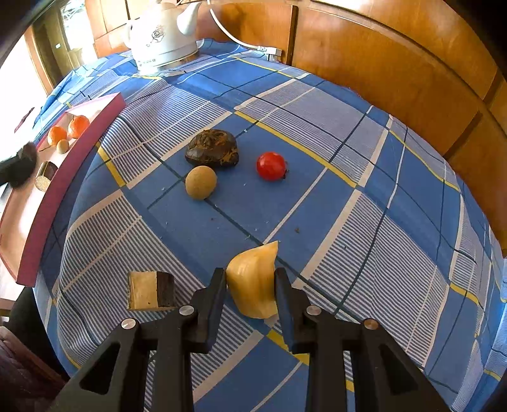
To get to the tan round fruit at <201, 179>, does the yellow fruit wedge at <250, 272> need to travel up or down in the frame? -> up
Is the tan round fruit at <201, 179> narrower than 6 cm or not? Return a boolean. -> True
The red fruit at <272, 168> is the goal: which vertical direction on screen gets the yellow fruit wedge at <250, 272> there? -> up
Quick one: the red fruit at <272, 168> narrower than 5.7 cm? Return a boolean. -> True
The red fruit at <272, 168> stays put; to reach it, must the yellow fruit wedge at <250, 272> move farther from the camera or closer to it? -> farther
